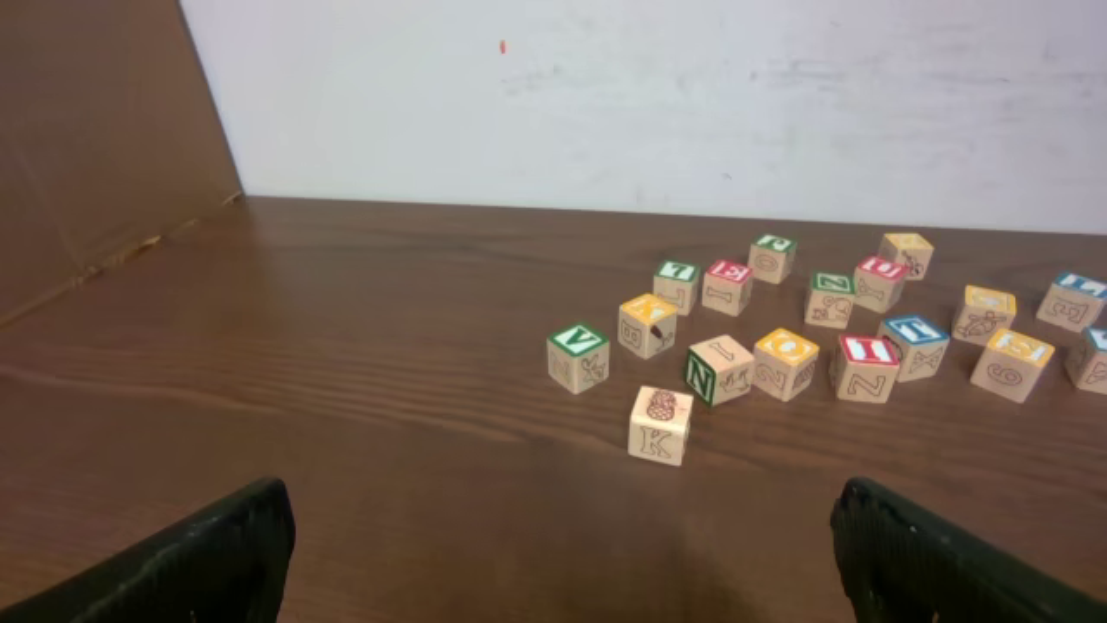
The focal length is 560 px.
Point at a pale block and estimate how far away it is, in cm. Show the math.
Position in the image: (720, 362)
Edge pixels: (687, 380), (753, 358)
Size in the image = √((753 - 687)² + (380 - 358)²) = 70 px
Actual size ≈ 4.3 cm
Depth = focal length × actual size / size in the image = 560 × 4.3 / 70 = 34.4 cm
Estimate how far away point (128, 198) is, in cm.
55.6
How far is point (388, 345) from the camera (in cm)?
42.0
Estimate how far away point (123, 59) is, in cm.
54.1
